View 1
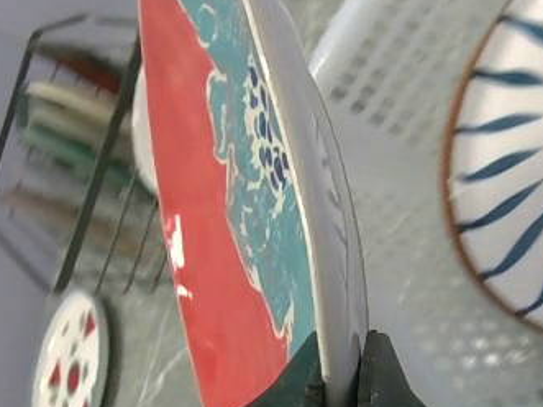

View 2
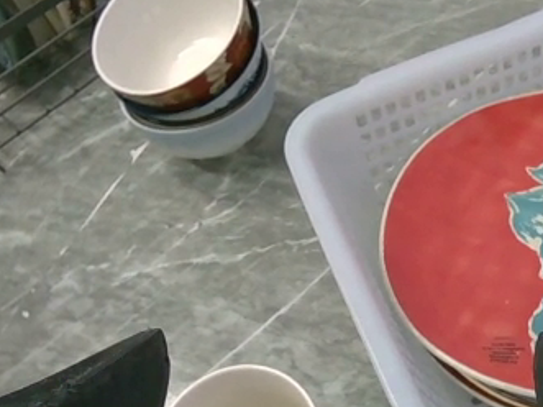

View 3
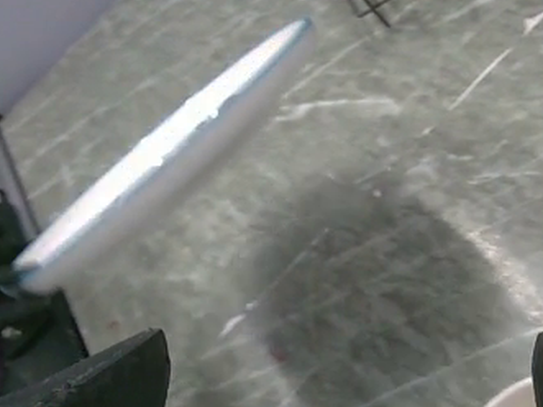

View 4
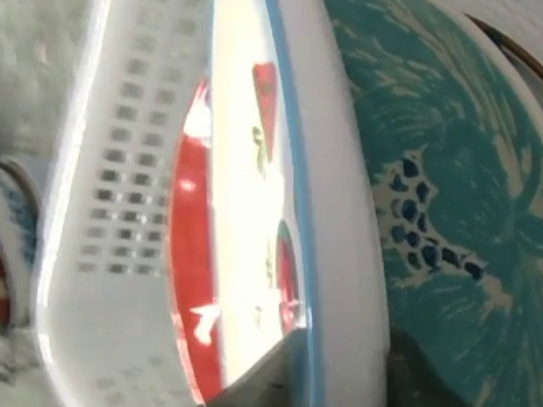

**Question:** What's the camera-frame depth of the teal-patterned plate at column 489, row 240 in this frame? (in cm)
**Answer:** 17.3 cm.

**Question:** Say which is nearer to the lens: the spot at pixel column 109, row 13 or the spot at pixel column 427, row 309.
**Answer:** The spot at pixel column 427, row 309.

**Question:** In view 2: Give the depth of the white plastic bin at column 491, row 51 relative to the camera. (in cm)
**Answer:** 40.3 cm, roughly.

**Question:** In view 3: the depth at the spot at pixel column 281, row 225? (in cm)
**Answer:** Depth: 48.4 cm.

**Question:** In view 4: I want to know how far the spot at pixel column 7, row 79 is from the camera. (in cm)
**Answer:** 61.5 cm or so.

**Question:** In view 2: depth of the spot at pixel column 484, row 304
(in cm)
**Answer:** Roughly 34.3 cm from the viewpoint.

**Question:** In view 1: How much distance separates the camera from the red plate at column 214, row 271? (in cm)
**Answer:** It's about 25.2 cm away.

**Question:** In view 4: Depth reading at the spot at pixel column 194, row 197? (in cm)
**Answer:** About 29.0 cm from the camera.

